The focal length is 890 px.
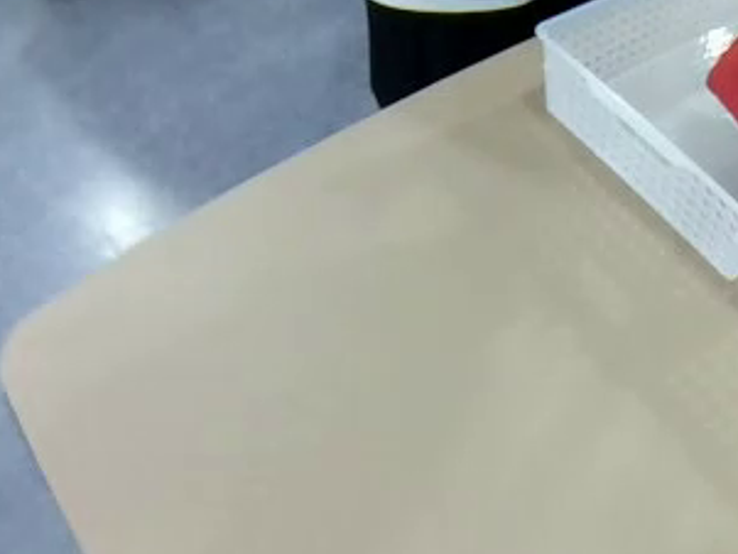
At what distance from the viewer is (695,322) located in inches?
20.80

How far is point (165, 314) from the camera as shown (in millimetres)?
570

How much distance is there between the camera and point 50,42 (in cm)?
226.6

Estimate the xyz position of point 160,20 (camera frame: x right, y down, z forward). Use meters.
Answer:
(-0.555, -0.673, 2.238)

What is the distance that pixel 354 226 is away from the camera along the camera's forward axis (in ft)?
1.95

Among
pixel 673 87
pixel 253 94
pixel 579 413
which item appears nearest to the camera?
pixel 579 413

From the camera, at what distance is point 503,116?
0.64 meters

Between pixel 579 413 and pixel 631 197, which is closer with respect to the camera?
pixel 579 413

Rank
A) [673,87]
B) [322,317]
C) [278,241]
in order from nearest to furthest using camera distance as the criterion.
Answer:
[322,317], [278,241], [673,87]

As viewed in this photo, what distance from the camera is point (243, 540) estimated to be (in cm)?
47.9

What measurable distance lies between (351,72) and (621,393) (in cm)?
162.0

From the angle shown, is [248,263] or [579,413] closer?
[579,413]

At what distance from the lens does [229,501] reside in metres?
0.49

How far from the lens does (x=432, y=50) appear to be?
88.0 centimetres

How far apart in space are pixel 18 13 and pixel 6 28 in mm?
64

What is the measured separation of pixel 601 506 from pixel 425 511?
0.324 ft

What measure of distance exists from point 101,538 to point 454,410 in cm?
22.1

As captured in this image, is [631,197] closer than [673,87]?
Yes

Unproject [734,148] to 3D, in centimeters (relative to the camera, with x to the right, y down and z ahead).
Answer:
(26.1, -10.0, 60.7)

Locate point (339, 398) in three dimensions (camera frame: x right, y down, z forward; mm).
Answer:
(-18, 71, 523)

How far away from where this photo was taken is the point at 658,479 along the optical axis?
473 millimetres

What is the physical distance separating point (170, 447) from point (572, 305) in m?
0.26

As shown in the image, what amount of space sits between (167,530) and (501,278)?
0.840ft
